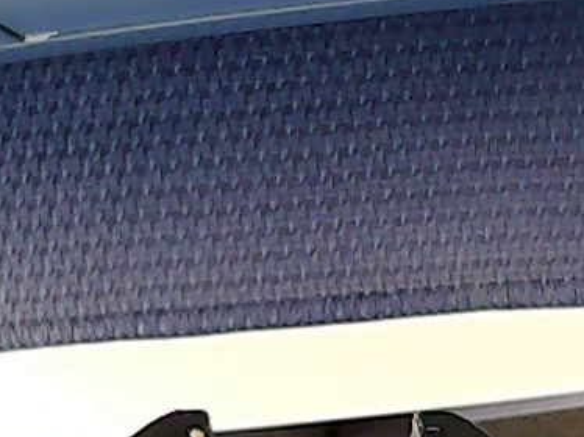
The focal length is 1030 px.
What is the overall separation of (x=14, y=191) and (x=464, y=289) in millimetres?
125

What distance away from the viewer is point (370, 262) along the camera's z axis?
274mm

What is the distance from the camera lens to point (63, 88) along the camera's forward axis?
0.901 feet

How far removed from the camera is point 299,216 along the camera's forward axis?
0.897 feet

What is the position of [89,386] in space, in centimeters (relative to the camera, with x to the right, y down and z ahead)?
(-5.8, 4.8, 29.1)

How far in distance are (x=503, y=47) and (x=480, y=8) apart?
12 mm

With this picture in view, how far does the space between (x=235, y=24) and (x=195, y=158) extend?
3.7 centimetres

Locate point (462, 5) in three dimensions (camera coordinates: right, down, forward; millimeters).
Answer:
(45, -56, 268)

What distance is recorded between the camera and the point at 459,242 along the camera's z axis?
10.70 inches

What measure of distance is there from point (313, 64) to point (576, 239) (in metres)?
0.084

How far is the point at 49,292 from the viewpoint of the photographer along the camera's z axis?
0.280 meters

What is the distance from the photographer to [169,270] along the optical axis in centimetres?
27.7

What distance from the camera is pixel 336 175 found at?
0.272 metres

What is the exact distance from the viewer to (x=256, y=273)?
0.276 metres

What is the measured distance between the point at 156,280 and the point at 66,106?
53 millimetres

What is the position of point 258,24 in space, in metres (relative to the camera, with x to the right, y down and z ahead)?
(-0.009, -0.051, 0.271)

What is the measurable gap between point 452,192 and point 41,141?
0.111 m

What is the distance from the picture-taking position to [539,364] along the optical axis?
283 mm
